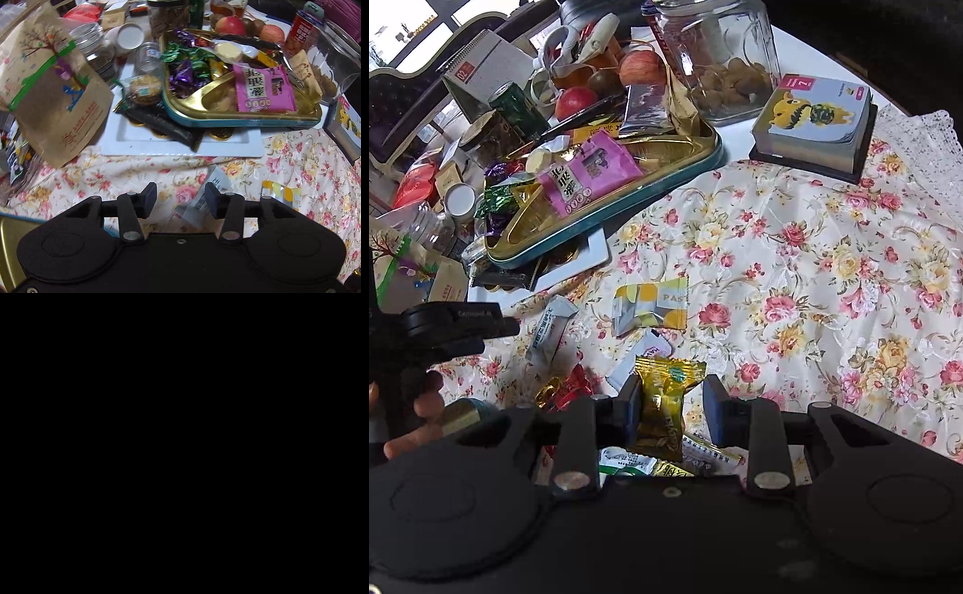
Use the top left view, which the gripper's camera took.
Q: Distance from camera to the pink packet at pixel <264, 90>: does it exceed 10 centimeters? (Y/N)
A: Y
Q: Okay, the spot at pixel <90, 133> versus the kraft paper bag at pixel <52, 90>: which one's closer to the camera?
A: kraft paper bag at pixel <52, 90>
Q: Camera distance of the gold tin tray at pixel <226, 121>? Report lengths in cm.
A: 19.7
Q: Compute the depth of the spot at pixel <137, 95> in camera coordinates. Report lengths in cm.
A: 20.6
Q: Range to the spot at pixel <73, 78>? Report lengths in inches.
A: 7.1
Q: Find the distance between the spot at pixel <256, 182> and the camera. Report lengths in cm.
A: 20.7
